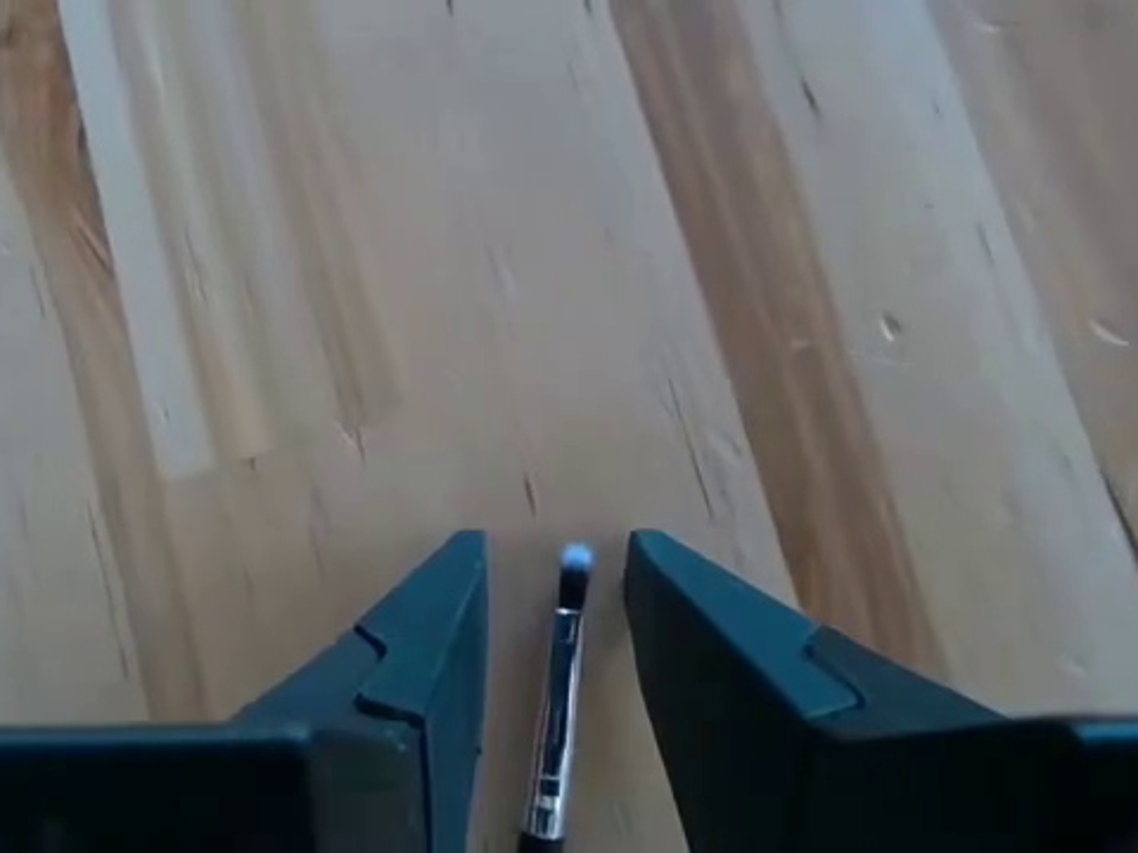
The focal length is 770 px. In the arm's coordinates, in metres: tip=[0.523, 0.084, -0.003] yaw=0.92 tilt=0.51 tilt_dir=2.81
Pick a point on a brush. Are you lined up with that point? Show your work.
Brush: at (558, 688)
Where the gripper would land: (573, 559)
Offset right in the picture ≈ -0.002 m
Offset up in the picture ≈ -0.017 m
Picture right, in the arm's axes = (cos(yaw), sin(yaw)) = (cos(0.92), sin(0.92)) = (0.606, 0.796)
Picture up, in the arm's axes = (-sin(yaw), cos(yaw)) = (-0.796, 0.606)
Move = offset right × picture right + offset up × picture up = -0.002 × (0.606, 0.796) + (-0.017) × (-0.796, 0.606) = (0.012, -0.012) m
Goal = tip + move = (0.523, 0.084) + (0.012, -0.012) = (0.535, 0.072) m
Distance to move = √(0.012² + (-0.012)²) = 0.017 m
Lined up (within 0.02 m)? 0.017 < 0.02, so yes
